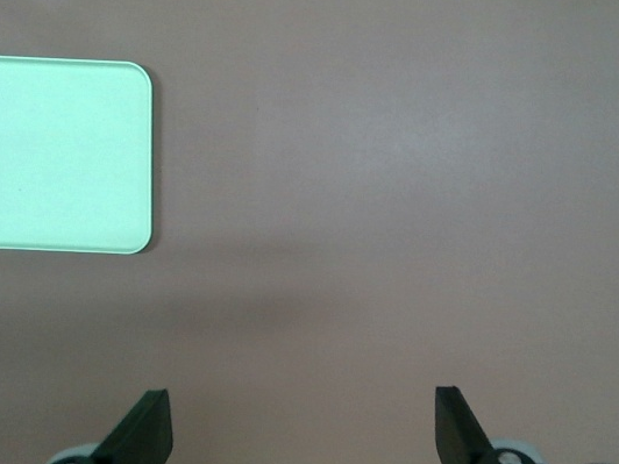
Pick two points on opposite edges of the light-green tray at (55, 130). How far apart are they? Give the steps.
Physical span ≈ 26.6 cm
Edges: (51, 249), (57, 60)
Apparent span = sqrt((57 - 51)^2 + (249 - 60)^2) = 189 px
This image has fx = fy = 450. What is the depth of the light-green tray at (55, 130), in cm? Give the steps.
Distance from the camera = focal length * physical span / apparent span = 450 * 26.6 / 189 = 63.3 cm
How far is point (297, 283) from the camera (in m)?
0.653
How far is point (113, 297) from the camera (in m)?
0.657
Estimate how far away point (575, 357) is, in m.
0.664
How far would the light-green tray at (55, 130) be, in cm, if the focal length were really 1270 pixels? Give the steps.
Distance from the camera = focal length * physical span / apparent span = 1270 * 26.6 / 189 = 178.7 cm
